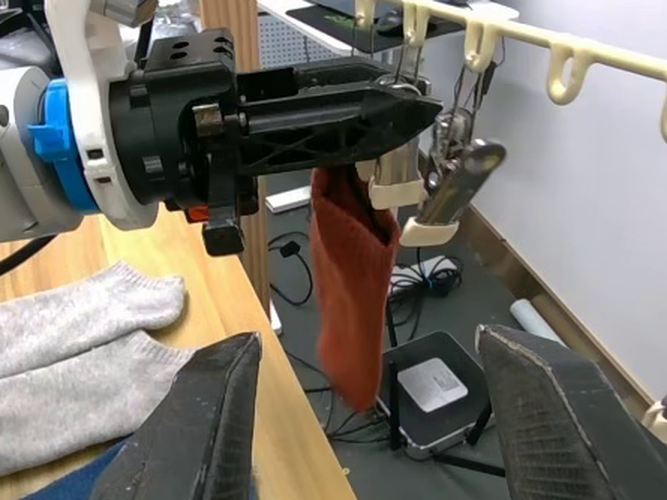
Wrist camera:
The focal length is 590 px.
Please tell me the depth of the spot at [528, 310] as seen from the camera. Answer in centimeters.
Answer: Close to 126.1 cm.
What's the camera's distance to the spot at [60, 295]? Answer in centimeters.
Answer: Around 45.5 cm.
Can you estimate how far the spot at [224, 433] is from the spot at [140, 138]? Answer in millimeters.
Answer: I get 156 mm.
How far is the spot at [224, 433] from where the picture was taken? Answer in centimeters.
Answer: 7.1 cm.
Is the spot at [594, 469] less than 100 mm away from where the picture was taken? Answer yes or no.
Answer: yes
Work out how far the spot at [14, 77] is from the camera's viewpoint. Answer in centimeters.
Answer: Maybe 20.7 cm.
